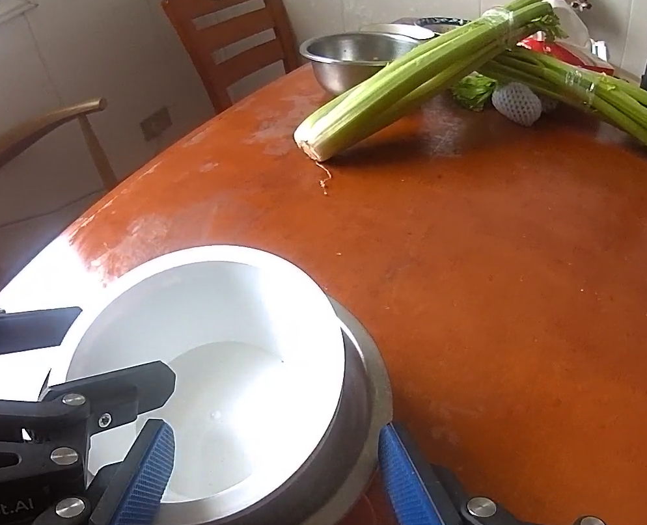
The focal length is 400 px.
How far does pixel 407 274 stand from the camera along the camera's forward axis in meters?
0.270

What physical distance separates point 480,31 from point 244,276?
392 mm

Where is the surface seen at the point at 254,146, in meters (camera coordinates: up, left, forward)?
(0.124, 0.070, 0.409)

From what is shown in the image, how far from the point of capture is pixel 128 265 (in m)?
0.295

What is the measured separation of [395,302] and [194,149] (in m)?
0.293

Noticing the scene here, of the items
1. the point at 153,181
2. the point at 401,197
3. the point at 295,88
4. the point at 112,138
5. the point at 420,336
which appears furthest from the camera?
the point at 112,138

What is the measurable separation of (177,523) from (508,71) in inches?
20.22

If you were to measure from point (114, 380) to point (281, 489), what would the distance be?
68mm

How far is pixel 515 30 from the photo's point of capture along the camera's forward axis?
0.379 metres

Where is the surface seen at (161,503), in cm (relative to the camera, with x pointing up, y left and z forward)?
(-6.7, 4.4, 9.1)

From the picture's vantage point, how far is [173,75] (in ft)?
3.750

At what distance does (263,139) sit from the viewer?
16.49 inches

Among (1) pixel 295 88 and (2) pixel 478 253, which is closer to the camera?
(2) pixel 478 253

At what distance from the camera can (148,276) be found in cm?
15.3

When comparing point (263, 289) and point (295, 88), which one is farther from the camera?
point (295, 88)

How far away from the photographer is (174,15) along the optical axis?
2.654 ft

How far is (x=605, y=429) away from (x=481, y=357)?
95mm

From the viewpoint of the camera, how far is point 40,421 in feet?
0.272

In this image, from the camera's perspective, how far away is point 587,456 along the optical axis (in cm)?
17.1

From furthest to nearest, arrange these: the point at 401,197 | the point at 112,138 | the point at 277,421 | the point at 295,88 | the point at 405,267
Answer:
the point at 112,138, the point at 295,88, the point at 401,197, the point at 405,267, the point at 277,421

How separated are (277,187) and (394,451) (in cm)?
28.3

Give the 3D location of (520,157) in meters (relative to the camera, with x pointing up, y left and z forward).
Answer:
(0.117, -0.208, 0.380)

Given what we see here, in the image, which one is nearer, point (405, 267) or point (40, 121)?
point (405, 267)
